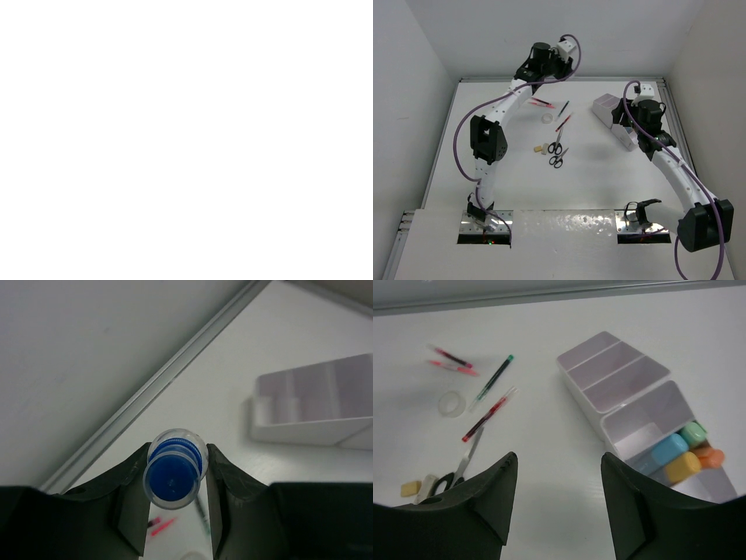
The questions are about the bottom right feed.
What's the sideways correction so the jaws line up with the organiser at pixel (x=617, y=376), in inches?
Should be 2.9in to the right.

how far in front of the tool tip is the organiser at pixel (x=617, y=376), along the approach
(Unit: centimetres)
15.4cm along the approach axis.

